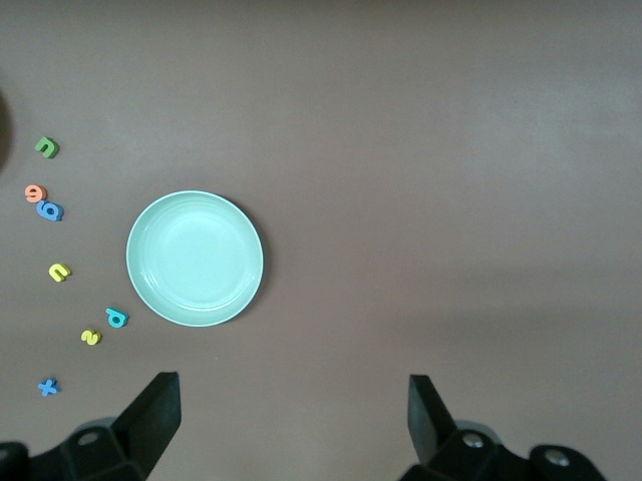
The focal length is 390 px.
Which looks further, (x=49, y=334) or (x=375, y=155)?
(x=49, y=334)

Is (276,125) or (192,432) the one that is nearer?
(276,125)

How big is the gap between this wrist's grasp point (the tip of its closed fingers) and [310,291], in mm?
418

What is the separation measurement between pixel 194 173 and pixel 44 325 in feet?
1.11

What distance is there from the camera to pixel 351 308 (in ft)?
1.91

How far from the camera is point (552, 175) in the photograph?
0.55m

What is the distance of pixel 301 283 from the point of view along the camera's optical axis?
0.58 m

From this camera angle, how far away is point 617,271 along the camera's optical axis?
56.5 centimetres

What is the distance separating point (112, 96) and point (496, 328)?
655mm

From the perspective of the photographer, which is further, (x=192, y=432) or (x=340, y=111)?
(x=192, y=432)

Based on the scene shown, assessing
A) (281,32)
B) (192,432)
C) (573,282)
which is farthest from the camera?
(192,432)

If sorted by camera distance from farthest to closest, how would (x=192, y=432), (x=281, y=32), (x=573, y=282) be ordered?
(x=192, y=432)
(x=573, y=282)
(x=281, y=32)

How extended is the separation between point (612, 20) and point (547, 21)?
0.09 m

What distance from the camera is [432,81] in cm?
53.6

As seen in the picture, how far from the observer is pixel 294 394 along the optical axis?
0.60 meters

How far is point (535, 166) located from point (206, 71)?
1.589 feet

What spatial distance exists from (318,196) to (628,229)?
1.481ft

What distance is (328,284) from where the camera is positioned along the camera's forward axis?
579 mm

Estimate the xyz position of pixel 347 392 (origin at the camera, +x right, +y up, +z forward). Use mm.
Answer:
(37, -234, 602)

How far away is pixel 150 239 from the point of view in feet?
1.86

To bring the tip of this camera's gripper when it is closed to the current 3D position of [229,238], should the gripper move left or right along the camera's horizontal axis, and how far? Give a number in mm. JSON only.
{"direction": "left", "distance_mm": 127}

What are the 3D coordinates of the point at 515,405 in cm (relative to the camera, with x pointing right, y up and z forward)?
(29.7, -25.4, 59.7)

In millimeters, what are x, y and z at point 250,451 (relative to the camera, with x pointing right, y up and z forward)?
(-118, -338, 621)

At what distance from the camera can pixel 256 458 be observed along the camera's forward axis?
0.62 metres

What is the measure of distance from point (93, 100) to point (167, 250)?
0.777 ft

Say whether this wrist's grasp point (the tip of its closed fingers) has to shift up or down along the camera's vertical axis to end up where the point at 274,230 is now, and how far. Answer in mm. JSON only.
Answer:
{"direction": "up", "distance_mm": 76}

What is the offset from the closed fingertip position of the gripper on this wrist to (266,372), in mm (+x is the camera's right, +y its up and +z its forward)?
(-78, -143, 438)
